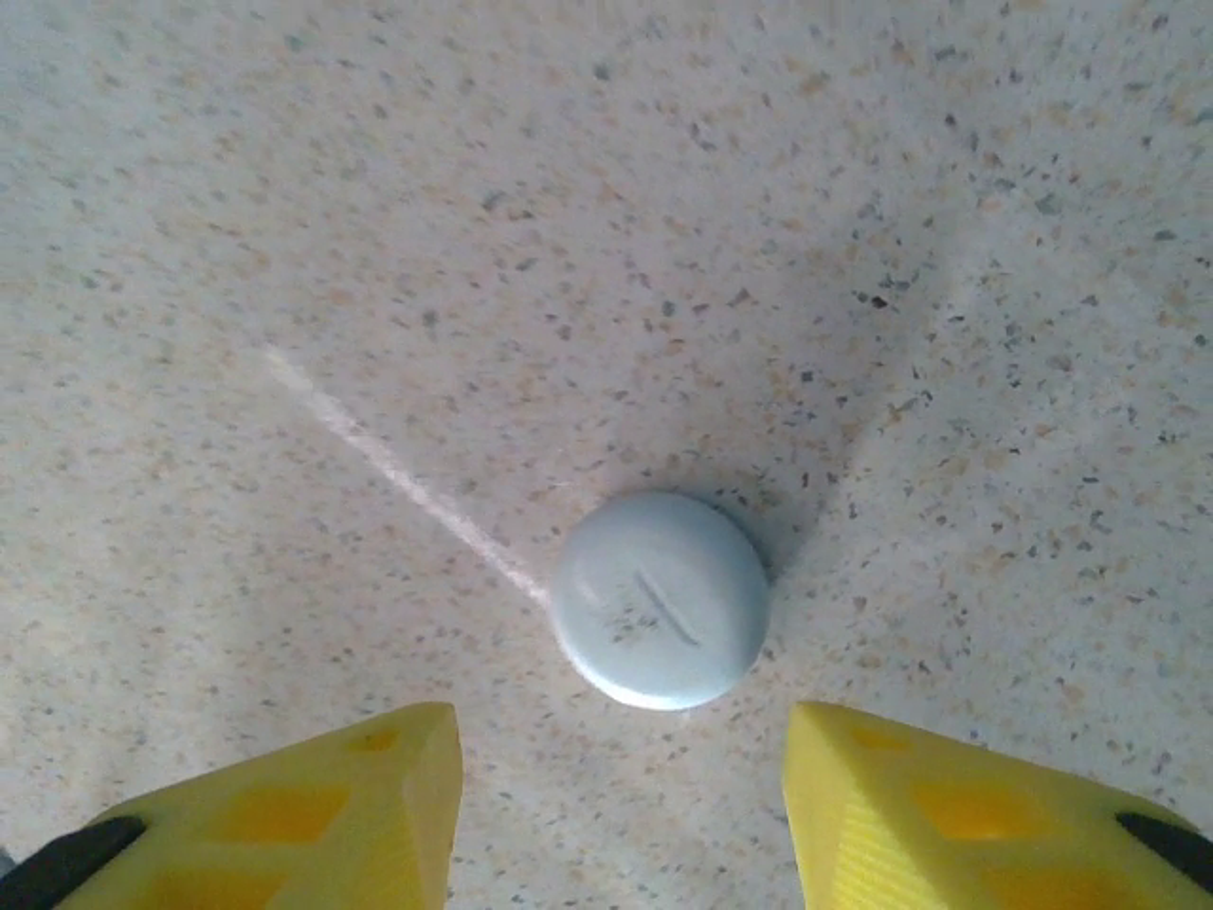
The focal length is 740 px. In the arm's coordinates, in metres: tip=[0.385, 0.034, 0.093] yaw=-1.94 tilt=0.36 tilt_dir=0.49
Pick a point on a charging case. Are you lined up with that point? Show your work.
Charging case: pixel (662, 600)
Where the gripper would land: (704, 563)
Error right in the picture ≈ -0.008 m
Error up in the picture ≈ -0.009 m
Picture right, in the arm's axes = (cos(yaw), sin(yaw)) = (cos(-1.94), sin(-1.94)) = (-0.361, -0.933)
Picture up, in the arm's axes = (-sin(yaw), cos(yaw)) = (0.933, -0.361)
Move = error right × picture right + error up × picture up = -0.008 × (-0.361, -0.933) + (-0.009) × (0.933, -0.361) = (-0.006, 0.011) m
New position = tip + move = (0.385, 0.034) + (-0.006, 0.011) = (0.379, 0.045) m
Length of the move = √((-0.006)² + 0.011²) = 0.013 m
Lined up (within 0.02 m)? 0.013 < 0.02, so yes
